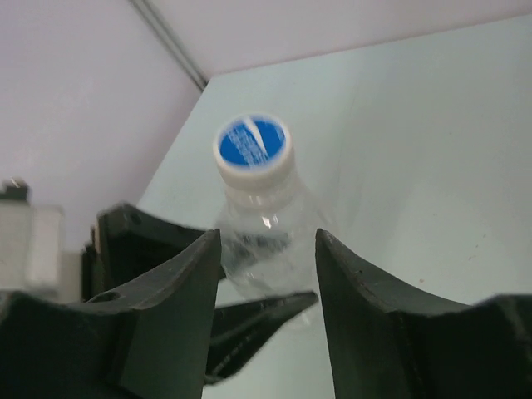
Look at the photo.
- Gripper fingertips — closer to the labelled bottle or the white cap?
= labelled bottle
